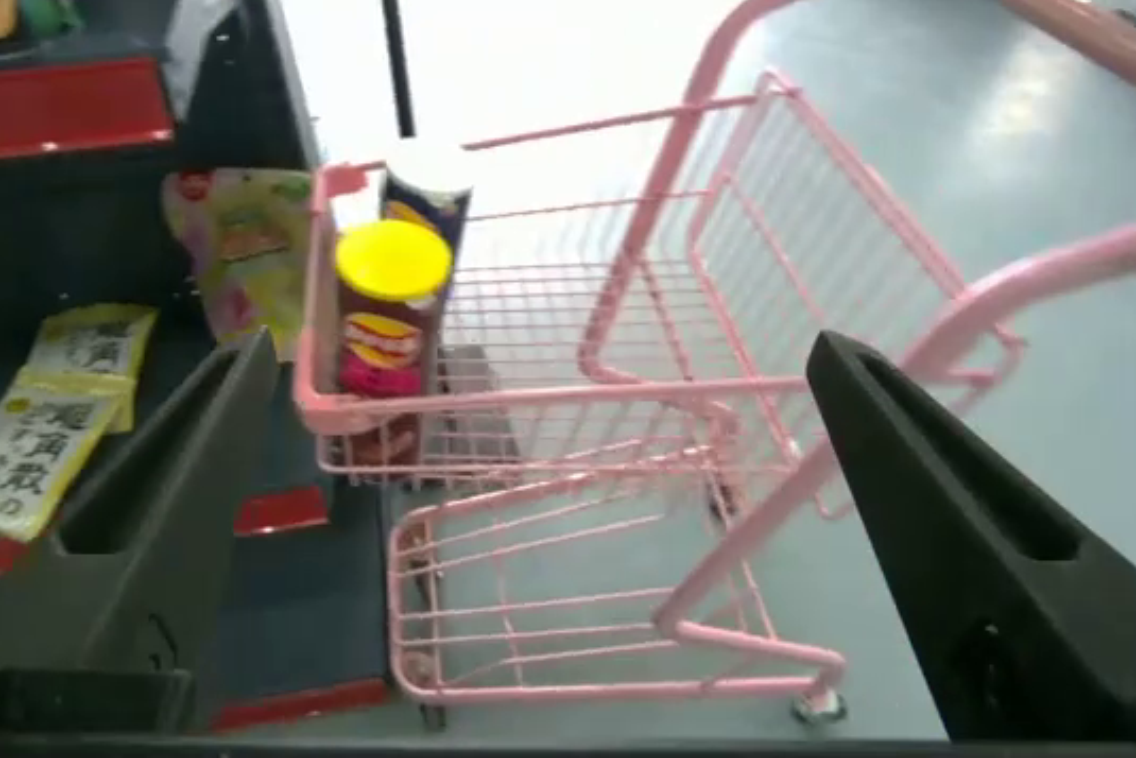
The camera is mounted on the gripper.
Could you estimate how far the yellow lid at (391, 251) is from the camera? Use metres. 0.418 metres
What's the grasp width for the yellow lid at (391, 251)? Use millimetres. 67 millimetres
